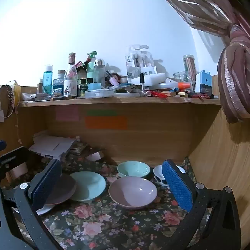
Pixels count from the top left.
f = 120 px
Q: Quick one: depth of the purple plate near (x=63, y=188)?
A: around 0.35 meters
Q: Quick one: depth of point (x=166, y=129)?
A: around 0.52 meters
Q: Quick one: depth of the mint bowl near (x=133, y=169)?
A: around 0.55 meters
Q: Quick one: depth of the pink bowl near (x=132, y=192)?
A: around 0.38 meters
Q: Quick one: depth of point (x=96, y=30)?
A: around 0.46 meters
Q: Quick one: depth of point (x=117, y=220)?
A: around 0.26 meters
